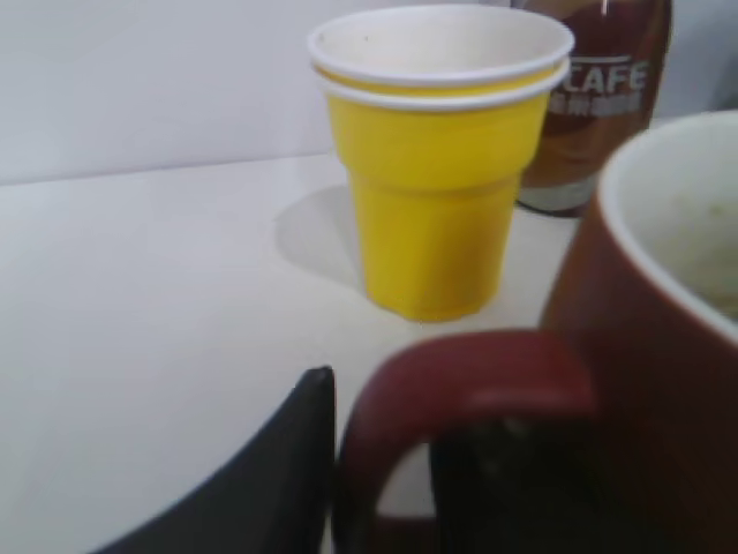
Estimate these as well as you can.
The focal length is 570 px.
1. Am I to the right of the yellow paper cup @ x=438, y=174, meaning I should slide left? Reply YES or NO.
NO
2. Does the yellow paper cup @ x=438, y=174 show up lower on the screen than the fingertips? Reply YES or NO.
NO
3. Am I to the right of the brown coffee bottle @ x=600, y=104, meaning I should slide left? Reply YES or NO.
NO
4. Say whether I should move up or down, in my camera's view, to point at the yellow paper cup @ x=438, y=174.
up
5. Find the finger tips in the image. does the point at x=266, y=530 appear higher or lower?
lower
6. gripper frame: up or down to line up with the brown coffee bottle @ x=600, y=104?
up
